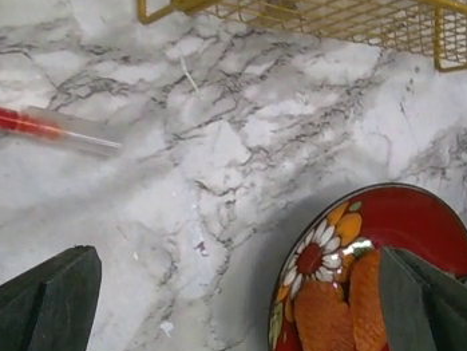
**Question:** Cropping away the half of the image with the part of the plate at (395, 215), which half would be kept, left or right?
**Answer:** Left

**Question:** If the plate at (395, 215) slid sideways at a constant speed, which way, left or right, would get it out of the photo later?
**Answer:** Left

